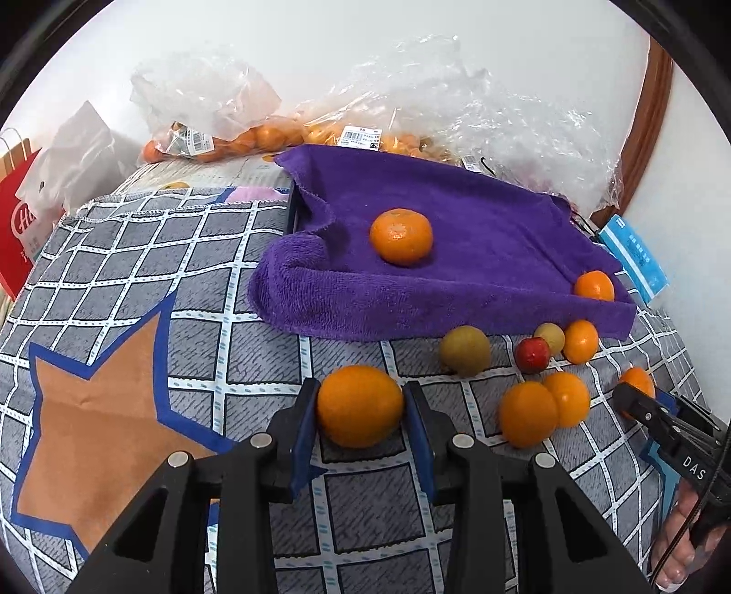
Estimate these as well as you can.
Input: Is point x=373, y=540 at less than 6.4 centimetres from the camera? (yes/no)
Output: no
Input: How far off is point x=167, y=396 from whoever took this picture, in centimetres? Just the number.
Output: 10.4
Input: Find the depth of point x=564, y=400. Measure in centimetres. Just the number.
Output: 11.8
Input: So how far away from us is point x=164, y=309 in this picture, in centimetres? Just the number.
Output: 13.2
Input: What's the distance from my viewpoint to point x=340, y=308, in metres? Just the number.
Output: 0.130
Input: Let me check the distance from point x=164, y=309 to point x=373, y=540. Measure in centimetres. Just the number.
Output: 15.6
